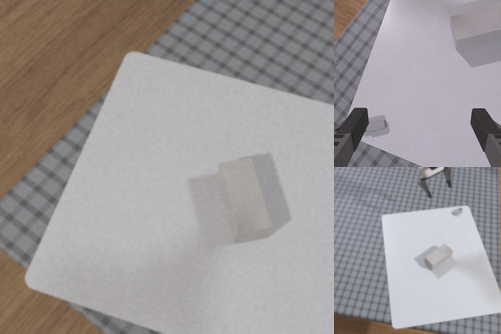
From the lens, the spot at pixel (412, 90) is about 29.2 centimeters away.
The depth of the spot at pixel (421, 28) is 30.7 centimeters.
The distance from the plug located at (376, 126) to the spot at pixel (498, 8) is 25.7 centimeters.
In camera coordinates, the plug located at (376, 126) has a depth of 28.4 centimeters.
